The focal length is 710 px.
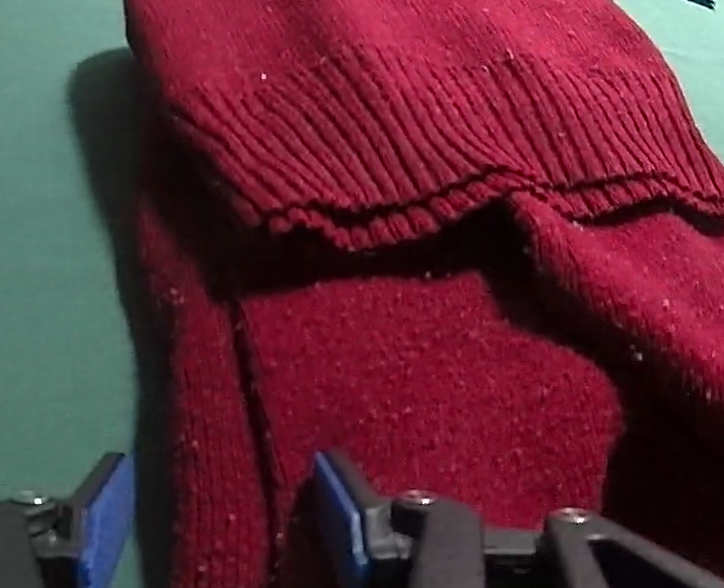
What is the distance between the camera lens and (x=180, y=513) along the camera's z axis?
0.155 m

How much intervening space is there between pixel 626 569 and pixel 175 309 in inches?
5.61

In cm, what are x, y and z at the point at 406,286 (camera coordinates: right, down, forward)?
(1.3, -0.2, 20.2)

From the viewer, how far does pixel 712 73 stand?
37.9 cm

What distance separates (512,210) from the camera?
207mm

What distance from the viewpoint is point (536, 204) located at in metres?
0.203

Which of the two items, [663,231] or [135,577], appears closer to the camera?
[135,577]

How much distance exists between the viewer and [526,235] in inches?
7.83

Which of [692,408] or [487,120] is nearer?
[692,408]

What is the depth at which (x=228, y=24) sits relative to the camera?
261 millimetres

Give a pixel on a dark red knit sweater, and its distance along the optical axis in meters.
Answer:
(448, 273), 0.208 meters

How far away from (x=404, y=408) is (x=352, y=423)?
1.3 centimetres

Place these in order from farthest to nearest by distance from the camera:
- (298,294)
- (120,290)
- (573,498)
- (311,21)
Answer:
(311,21) > (120,290) > (298,294) > (573,498)

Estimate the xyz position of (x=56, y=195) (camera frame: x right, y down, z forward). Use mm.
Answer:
(-113, -37, 248)

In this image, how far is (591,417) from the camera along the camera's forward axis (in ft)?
0.558

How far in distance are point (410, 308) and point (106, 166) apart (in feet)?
0.459

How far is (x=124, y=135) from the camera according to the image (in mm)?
275

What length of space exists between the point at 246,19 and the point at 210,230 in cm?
10.5
